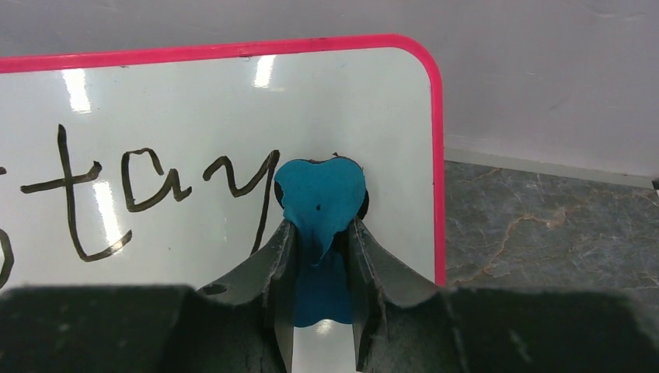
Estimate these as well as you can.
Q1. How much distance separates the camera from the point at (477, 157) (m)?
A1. Roughly 0.387 m

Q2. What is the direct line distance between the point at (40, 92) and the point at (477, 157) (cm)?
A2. Roughly 38.4 cm

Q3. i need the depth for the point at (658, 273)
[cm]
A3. Roughly 34.7 cm

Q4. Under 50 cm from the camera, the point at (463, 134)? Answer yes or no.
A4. Yes

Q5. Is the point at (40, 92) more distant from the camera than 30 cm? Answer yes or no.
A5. No

